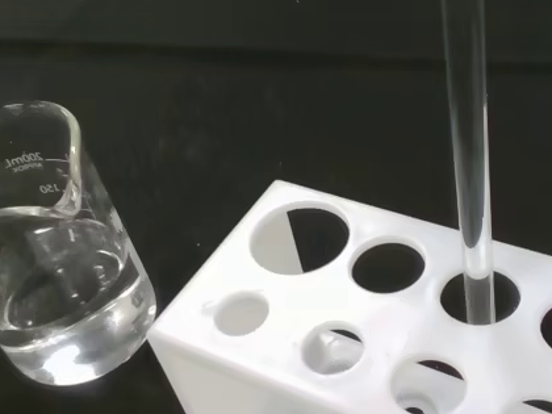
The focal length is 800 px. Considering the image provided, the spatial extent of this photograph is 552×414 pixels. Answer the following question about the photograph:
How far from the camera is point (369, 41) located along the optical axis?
19.22 inches

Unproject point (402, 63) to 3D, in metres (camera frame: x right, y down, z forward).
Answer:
(0.074, -0.083, 0.464)

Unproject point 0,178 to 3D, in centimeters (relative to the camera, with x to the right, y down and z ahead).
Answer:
(-11.1, -1.2, 33.8)

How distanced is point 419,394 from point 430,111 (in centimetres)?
18.0

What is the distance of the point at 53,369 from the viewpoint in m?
0.333

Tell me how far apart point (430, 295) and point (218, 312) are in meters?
0.062

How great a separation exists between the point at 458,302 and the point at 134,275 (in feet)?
0.521

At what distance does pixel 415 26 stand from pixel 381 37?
0.022 m

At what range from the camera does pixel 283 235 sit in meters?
0.269

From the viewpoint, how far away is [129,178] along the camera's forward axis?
43.6 centimetres

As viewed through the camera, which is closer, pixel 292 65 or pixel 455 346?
pixel 455 346

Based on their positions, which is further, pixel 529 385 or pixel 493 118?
pixel 493 118

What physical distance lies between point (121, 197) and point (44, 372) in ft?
0.380

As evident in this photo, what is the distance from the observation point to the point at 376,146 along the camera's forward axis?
16.36 inches

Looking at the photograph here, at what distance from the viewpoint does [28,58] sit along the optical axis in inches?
21.63

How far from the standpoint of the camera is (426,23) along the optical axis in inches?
19.33

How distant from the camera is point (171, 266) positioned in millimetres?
382

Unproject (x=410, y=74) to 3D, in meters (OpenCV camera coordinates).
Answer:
(0.077, -0.076, 0.455)

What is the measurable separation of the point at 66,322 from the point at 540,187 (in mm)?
219

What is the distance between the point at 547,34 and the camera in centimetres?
45.8

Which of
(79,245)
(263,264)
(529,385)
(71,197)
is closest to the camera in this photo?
(529,385)

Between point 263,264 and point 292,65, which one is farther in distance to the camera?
point 292,65

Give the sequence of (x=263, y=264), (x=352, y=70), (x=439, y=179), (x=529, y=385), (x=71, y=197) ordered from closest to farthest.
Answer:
1. (x=529, y=385)
2. (x=263, y=264)
3. (x=71, y=197)
4. (x=439, y=179)
5. (x=352, y=70)
